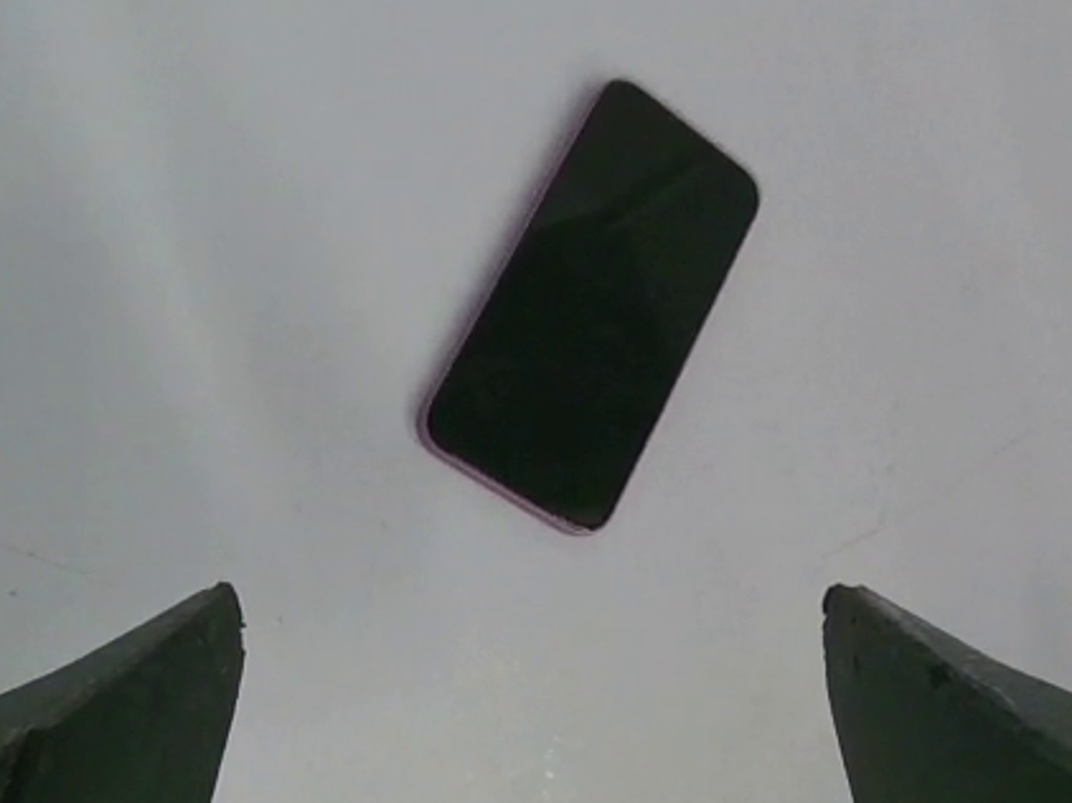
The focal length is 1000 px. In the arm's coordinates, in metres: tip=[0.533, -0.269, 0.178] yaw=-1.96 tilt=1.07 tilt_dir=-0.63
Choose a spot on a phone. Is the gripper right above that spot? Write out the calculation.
Phone: at (547, 402)
Where the gripper would land: (325, 620)
Error right in the image ≈ 0.068 m
Error up in the image ≈ 0.069 m
Image right, in the arm's axes = (cos(yaw), sin(yaw)) = (cos(-1.96), sin(-1.96)) = (-0.379, -0.925)
Image up, in the arm's axes = (-sin(yaw), cos(yaw)) = (0.925, -0.379)
Move = error right * image right + error up * image up = 0.068 * (-0.379, -0.925) + 0.069 * (0.925, -0.379) = (0.038, -0.089) m
Goal = tip + move = (0.533, -0.269) + (0.038, -0.089) = (0.571, -0.358) m
Length of the move = sqrt(0.038^2 + (-0.089)^2) = 0.097 m
Lined up (within 0.02 m)? 0.097 >= 0.02, so no
